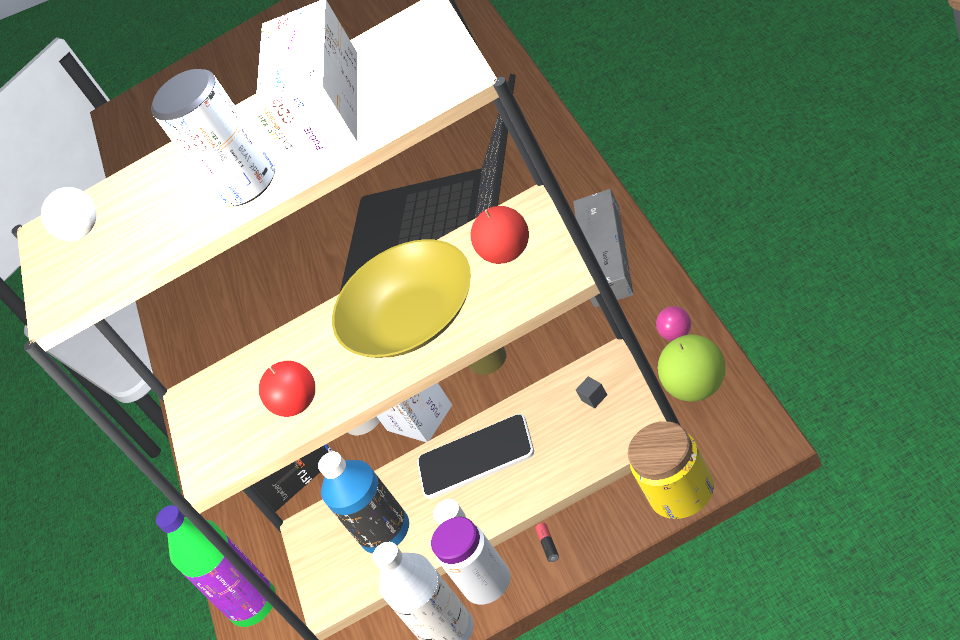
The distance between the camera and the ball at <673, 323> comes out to 1.84 m.
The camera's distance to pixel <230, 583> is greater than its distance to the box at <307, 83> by 0.43 m.
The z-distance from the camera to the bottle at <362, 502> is 1.75 m.
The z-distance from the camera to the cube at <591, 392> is 1.82 m.
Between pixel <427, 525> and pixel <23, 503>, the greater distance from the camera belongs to pixel <23, 503>.
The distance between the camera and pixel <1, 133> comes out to 2.75 m.
